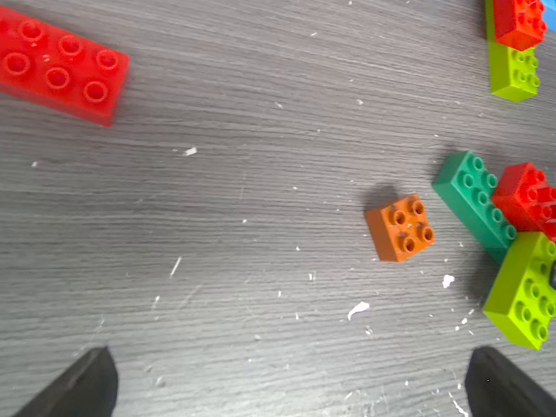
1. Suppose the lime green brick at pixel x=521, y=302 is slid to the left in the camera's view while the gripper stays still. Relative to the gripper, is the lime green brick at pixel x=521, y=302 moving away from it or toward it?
Toward it.
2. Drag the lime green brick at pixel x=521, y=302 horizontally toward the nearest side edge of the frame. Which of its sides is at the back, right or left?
Left.
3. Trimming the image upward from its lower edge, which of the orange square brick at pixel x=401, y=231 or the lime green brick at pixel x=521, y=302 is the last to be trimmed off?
The orange square brick.
